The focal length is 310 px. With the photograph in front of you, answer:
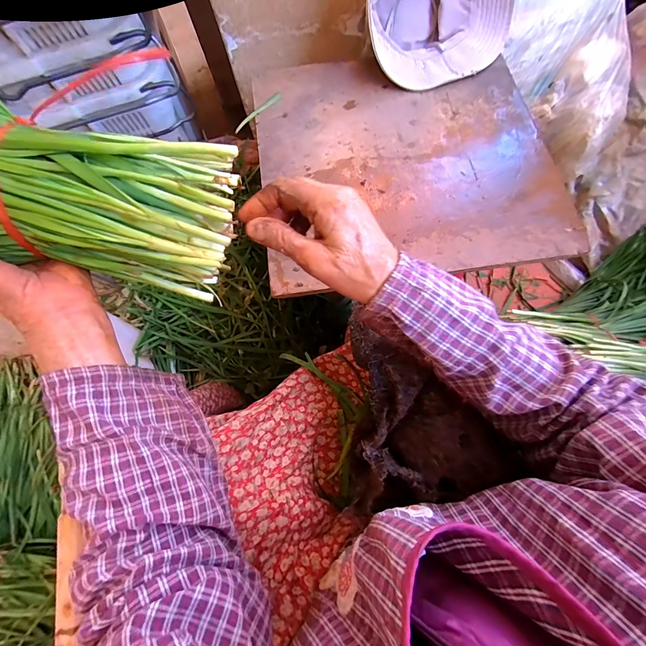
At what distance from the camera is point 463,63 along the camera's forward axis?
55.7 centimetres

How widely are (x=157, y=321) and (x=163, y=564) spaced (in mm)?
529

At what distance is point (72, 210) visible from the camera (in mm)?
211

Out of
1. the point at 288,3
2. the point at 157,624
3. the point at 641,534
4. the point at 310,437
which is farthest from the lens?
the point at 288,3

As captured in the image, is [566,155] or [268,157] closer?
[268,157]

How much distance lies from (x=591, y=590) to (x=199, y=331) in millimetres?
682

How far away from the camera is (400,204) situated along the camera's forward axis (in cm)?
46.0

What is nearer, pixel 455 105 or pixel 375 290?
pixel 375 290

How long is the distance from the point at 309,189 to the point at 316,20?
1.992 feet

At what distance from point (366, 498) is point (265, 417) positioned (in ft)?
0.476

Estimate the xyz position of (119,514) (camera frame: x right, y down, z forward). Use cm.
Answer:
(-14.8, 14.0, 22.9)

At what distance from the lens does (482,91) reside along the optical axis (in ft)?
1.802

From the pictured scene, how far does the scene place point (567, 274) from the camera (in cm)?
81.5

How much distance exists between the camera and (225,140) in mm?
809

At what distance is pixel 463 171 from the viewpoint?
48.3 centimetres

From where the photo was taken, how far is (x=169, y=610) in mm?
196

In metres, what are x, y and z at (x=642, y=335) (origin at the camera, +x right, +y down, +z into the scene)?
(0.541, 0.022, 0.531)

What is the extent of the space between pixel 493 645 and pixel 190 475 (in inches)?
8.53

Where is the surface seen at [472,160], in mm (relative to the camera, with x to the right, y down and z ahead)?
(234, -255, 491)

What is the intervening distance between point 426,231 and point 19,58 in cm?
71.8

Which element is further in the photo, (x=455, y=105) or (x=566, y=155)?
(x=566, y=155)

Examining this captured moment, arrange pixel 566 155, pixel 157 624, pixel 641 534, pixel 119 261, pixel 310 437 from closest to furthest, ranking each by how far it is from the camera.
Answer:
pixel 641 534 < pixel 157 624 < pixel 119 261 < pixel 310 437 < pixel 566 155

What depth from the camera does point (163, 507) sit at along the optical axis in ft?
0.787
